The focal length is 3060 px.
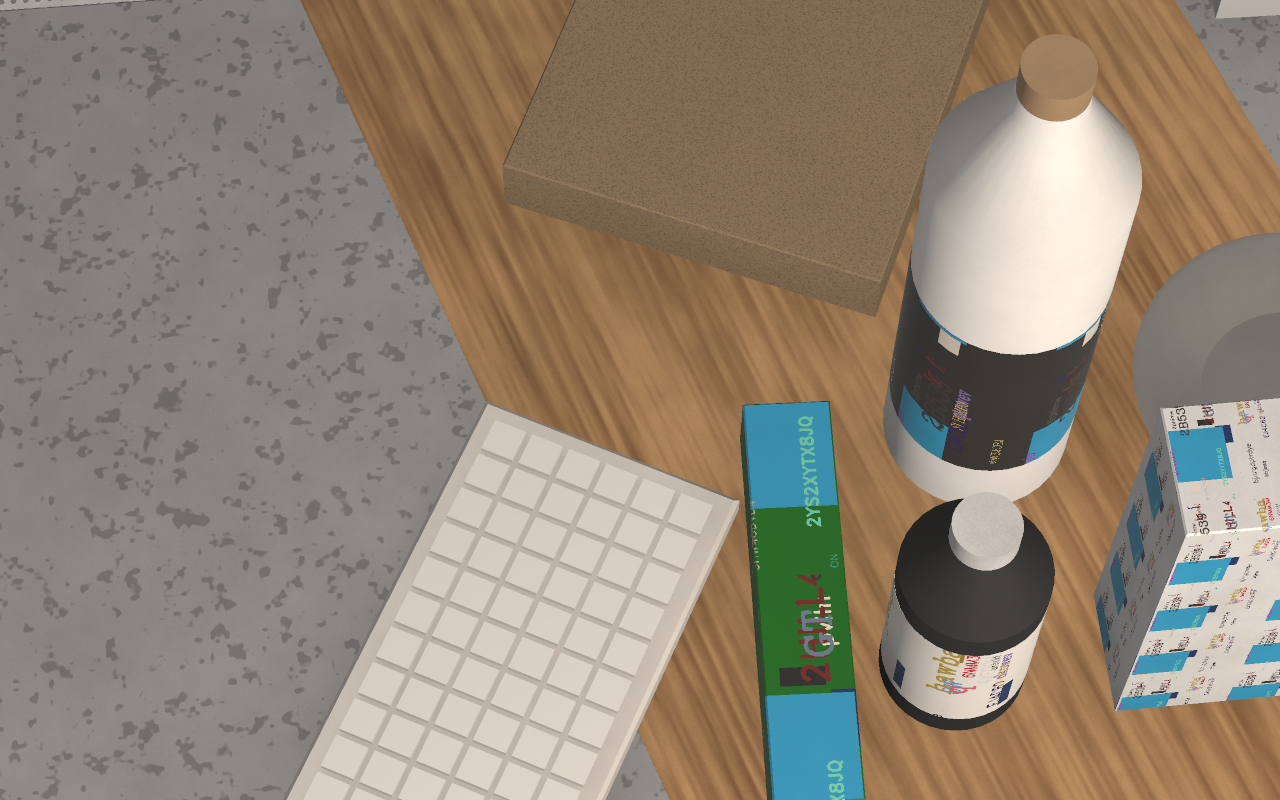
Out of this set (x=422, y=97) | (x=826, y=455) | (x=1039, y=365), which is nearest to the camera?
(x=1039, y=365)

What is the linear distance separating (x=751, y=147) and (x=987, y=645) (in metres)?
0.31

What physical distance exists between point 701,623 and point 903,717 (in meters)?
0.10

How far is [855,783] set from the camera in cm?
133.7

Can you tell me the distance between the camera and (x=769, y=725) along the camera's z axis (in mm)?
1349

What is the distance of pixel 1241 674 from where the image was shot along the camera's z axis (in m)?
1.37

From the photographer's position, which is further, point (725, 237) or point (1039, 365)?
point (725, 237)

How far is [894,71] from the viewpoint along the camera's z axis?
150.4cm

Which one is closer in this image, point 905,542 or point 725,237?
point 905,542

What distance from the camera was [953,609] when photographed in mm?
1288

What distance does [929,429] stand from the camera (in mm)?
1388

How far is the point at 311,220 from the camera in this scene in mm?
1506

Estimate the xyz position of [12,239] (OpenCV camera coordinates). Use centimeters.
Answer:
(-30.8, -7.9, 150.0)

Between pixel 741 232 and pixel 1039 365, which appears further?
pixel 741 232

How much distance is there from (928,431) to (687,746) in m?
0.18

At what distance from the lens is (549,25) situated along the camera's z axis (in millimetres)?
1558

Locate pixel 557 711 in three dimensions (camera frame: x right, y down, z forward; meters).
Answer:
(-0.037, 0.140, 1.373)

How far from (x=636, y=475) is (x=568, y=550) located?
0.05 metres

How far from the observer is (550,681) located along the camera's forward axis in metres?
1.38

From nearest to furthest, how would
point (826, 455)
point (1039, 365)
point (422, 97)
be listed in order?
point (1039, 365) → point (826, 455) → point (422, 97)

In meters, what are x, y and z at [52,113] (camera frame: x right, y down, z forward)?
(-0.294, -0.144, 1.533)

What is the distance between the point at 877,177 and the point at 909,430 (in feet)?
0.46

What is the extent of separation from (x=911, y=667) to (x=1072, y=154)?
10.35 inches
